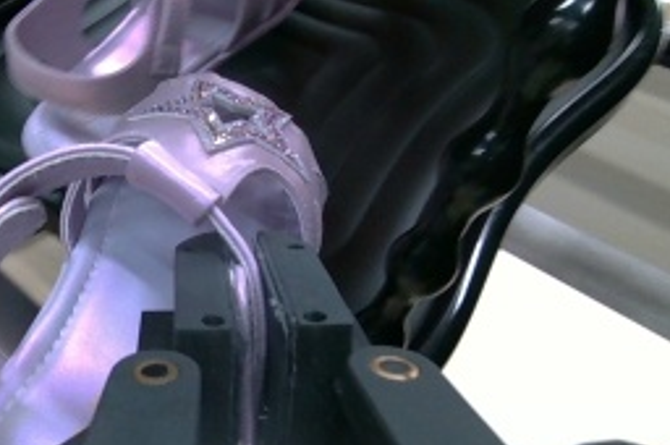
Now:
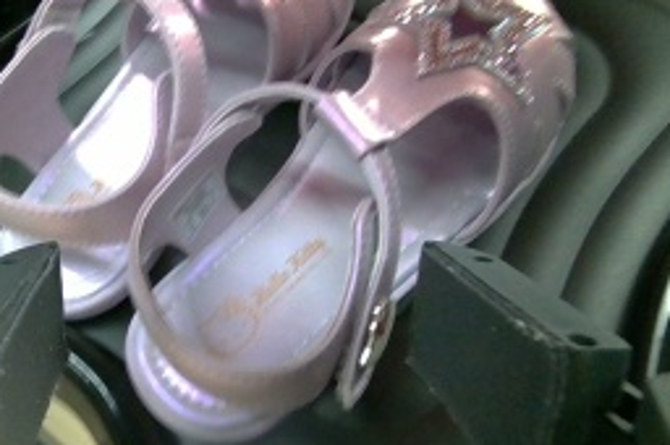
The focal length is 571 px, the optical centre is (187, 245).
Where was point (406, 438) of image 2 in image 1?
hidden
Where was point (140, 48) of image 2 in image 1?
out of view
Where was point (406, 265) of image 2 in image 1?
hidden
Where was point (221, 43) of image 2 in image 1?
out of view
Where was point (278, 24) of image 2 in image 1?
out of view
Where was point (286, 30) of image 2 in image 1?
out of view
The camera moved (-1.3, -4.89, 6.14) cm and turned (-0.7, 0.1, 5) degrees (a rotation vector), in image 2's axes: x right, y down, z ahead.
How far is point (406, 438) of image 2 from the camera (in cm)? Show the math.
Match in image 1: hidden, so can't triangulate
Depth by eye ≈ 15.5 cm
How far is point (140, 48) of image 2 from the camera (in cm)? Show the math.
Match in image 1: out of view, so can't triangulate
Depth by eye ≈ 21.9 cm
